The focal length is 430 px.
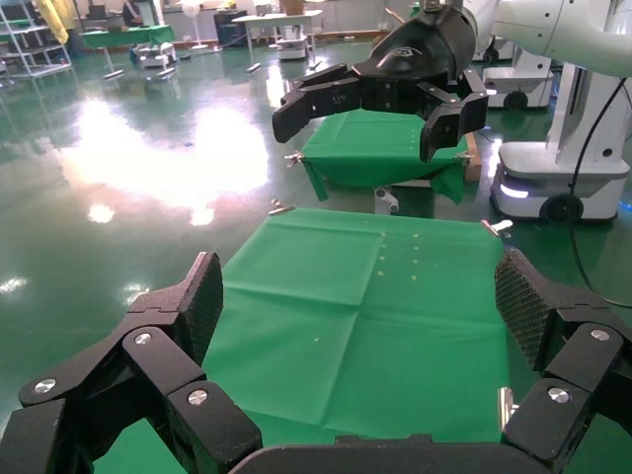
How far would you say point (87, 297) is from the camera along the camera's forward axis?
72.90 inches

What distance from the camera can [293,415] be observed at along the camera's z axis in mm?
627

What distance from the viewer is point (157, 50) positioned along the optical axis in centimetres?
570.6

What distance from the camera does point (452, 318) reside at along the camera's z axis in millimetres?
788

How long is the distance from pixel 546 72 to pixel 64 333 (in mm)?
3986

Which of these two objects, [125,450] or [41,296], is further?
[41,296]

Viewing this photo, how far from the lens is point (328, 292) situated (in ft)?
2.815

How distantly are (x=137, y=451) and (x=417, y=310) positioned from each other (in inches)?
20.14

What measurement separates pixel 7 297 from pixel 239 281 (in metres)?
1.525

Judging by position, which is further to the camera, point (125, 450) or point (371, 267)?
point (371, 267)

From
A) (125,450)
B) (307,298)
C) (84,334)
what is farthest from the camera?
(84,334)

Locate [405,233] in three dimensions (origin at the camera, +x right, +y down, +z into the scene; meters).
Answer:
(0.216, -0.008, 1.030)

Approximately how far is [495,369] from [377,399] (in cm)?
20.6

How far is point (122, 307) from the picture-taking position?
180.0cm

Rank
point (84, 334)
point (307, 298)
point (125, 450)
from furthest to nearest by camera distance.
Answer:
point (84, 334) > point (307, 298) > point (125, 450)

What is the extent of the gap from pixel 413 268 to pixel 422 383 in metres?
0.301

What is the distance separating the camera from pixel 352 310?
81.3 cm

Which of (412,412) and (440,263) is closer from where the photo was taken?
(412,412)

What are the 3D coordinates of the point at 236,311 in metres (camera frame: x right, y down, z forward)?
(-0.149, 0.141, 0.816)

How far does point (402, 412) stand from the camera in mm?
626

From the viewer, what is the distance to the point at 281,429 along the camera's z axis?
1.992ft

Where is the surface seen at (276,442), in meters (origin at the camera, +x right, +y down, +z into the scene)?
(-0.054, 0.285, 0.590)

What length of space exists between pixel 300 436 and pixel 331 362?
14.2 centimetres
